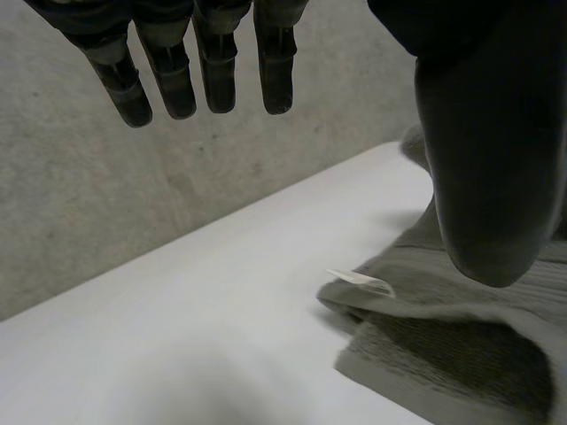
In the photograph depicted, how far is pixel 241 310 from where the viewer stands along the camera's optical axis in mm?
408

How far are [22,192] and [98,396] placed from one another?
39.2 cm

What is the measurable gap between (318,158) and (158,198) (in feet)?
1.38

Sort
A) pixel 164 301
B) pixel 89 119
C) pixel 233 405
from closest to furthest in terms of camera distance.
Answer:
pixel 233 405
pixel 164 301
pixel 89 119

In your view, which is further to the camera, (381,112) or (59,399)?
(381,112)

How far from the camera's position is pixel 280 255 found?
0.52 metres

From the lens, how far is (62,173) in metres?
0.58

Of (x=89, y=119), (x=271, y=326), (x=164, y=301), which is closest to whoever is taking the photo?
(x=271, y=326)

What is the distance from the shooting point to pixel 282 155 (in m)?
0.84

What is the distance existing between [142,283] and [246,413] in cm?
33.6

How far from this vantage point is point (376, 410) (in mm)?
245

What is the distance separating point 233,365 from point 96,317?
0.866 ft

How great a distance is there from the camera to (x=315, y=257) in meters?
0.48

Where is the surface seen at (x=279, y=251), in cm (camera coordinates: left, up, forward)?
(0.7, -5.4, 53.2)

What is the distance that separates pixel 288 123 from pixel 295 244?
400mm

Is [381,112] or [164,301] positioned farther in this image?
[381,112]

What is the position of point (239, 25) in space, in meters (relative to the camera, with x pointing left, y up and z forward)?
(0.096, 0.409, 0.741)

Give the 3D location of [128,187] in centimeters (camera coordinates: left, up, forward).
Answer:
(29.0, 5.3, 64.6)

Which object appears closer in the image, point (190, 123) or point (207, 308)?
point (207, 308)

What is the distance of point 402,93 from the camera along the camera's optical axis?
3.514 ft

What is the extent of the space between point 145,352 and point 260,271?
0.18m

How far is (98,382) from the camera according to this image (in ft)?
1.15

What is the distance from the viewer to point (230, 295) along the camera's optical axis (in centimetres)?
44.4
